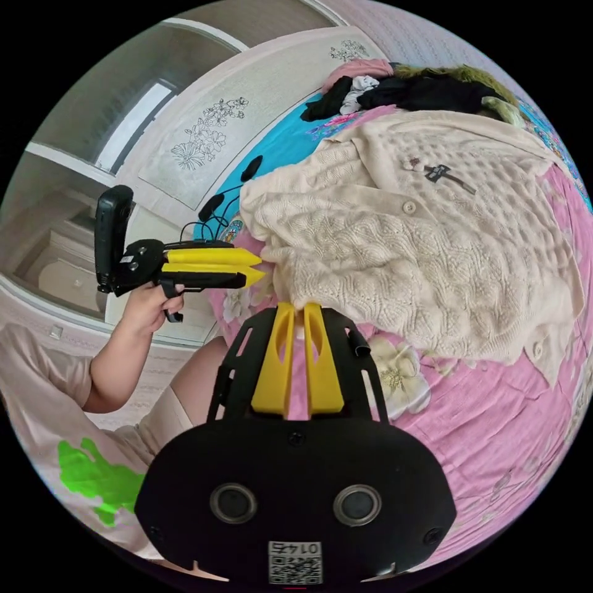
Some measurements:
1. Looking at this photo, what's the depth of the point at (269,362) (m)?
~0.075 m.
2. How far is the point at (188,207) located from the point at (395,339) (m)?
~0.817 m.
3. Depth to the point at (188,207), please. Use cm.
~58.1 cm.
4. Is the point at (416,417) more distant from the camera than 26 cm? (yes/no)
No.
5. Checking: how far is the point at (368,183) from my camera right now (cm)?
~21.2 cm.
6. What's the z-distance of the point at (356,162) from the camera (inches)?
~9.0 in.
